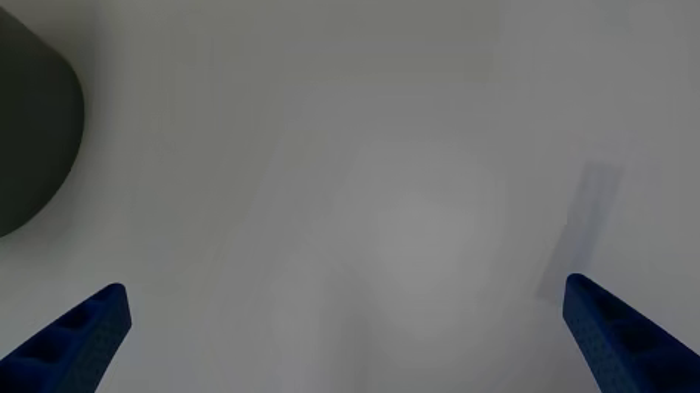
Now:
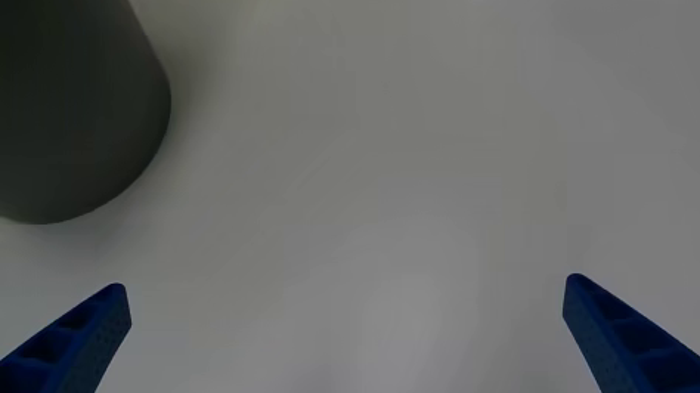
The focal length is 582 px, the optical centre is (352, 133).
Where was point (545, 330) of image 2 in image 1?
[472, 118]
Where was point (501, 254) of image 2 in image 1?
[411, 72]
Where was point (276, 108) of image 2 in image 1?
[164, 36]
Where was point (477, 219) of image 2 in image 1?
[380, 52]
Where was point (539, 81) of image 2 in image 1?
out of view
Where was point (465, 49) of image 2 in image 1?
out of view
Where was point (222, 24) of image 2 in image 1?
out of view
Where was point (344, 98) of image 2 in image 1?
out of view
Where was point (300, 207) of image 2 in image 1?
[222, 112]
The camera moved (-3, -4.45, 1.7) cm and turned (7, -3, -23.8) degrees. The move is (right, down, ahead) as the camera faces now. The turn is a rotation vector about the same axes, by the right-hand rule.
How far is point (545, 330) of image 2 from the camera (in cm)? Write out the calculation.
Match in image 1: (472, 118)
Lens distortion: small
With the camera's turn undone = (472, 118) rotated by (-7, 3, 23.8) degrees = (486, 245)
Shift in y = 245 - 330 = -85 px
Pixels from centre = 245 - 133 = 112 px
Depth = (focal length * move down - pixels from centre * move ahead) / shift = (582 * (-4.45) - 112 * 1.7) / (-85) = (-2589.9 - 190.4) / (-85) = -2780.3 / (-85) = 32.7 cm
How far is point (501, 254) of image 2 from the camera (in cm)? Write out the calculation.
Match in image 1: (411, 72)
Lens distortion: small
With the camera's turn undone = (411, 72) rotated by (-7, 3, 23.8) degrees = (446, 177)
Shift in y = 177 - 254 = -77 px
Pixels from centre = 177 - 133 = 44 px
Depth = (focal length * move down - pixels from centre * move ahead) / shift = (582 * (-4.45) - 44 * 1.7) / (-77) = (-2589.9 - 74.8) / (-77) = -2664.7 / (-77) = 34.6 cm
